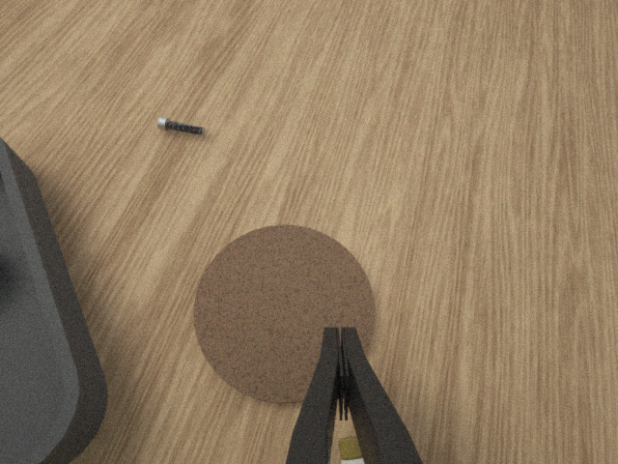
[request] Between the bolt at (180, 127) and pixel (292, 373), which is nearer the lens?
[reply] Pixel (292, 373).
[request] Distance from camera: which is greater, pixel (78, 15) or the coaster at (278, 308)?
[reply] Pixel (78, 15).
[request] Which one is more in the foreground, pixel (220, 346) or pixel (570, 231)?
[reply] Pixel (220, 346).
